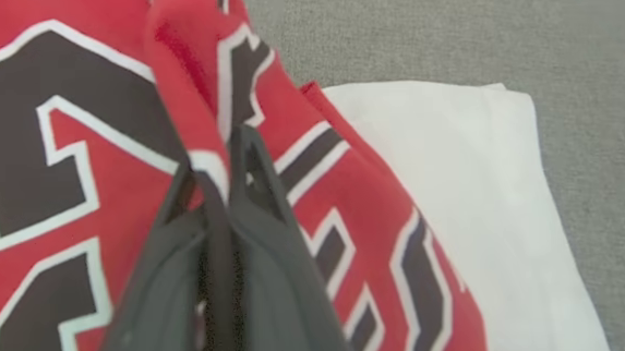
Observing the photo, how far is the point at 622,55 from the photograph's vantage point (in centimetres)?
24.9

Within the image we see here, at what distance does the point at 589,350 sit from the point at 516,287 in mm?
27

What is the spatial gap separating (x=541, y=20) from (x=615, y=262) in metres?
0.116

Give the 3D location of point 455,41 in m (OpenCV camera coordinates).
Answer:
(0.063, -0.060, 0.243)

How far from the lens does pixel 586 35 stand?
0.253 metres

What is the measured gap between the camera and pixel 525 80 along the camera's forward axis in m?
0.235

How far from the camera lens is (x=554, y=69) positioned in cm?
24.0

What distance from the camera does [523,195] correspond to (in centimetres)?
20.7

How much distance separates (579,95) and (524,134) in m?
0.035

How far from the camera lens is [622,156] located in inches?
8.68

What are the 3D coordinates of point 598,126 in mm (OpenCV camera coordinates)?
(111, -20, 226)

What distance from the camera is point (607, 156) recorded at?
22.0 centimetres

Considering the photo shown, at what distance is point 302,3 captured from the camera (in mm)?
247

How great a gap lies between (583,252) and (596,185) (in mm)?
29

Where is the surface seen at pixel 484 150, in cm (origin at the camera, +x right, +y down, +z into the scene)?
(6.4, -1.0, 21.4)

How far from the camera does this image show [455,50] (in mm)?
240

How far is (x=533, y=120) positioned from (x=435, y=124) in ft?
0.134
